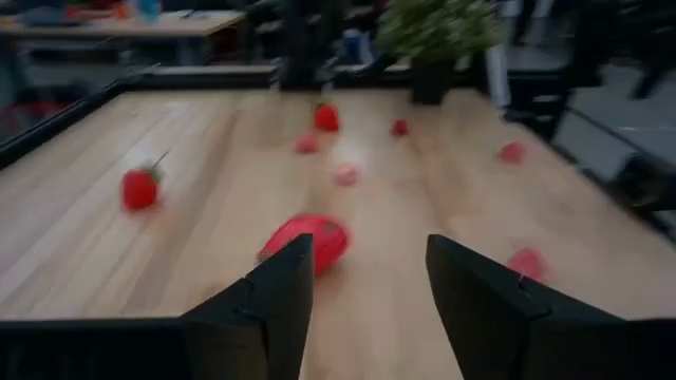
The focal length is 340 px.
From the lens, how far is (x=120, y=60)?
3210mm

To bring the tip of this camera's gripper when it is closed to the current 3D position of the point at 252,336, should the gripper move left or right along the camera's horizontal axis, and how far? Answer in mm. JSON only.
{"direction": "left", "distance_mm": 24}

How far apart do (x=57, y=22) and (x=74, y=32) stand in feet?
0.525

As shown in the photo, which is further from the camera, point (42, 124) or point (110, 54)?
point (110, 54)

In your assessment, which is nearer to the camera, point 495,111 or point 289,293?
point 289,293

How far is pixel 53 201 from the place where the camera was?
36.8 centimetres

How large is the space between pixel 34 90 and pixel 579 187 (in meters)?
3.088

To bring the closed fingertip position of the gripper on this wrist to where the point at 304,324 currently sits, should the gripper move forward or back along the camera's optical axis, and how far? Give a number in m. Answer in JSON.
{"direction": "back", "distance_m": 0.020}

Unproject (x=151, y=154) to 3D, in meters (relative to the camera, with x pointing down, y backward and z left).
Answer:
(-0.052, -0.459, 0.255)

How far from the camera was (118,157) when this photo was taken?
1.483 ft

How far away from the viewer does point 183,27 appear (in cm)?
177.8

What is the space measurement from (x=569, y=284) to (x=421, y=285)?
0.122 meters

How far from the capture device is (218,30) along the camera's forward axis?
184.9 cm

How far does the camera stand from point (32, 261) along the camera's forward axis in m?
0.294

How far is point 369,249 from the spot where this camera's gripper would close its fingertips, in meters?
0.203

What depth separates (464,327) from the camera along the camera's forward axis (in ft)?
0.269

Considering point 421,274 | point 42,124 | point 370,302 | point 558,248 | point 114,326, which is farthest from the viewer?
point 42,124

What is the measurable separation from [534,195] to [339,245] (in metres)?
0.247

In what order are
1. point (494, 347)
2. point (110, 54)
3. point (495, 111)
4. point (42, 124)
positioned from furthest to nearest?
point (110, 54)
point (495, 111)
point (42, 124)
point (494, 347)

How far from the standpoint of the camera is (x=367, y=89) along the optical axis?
704 millimetres

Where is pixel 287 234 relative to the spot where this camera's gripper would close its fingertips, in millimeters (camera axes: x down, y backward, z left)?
(13, -155, 51)

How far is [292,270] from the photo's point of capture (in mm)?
78

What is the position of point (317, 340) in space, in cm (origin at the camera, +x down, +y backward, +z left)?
(10.2, -23.5, 1.6)

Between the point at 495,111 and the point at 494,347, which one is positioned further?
the point at 495,111

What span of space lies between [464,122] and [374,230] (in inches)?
12.69

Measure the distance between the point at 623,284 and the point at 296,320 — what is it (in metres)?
0.317

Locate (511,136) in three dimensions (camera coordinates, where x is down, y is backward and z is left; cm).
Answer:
(-8.6, -51.7, -26.0)
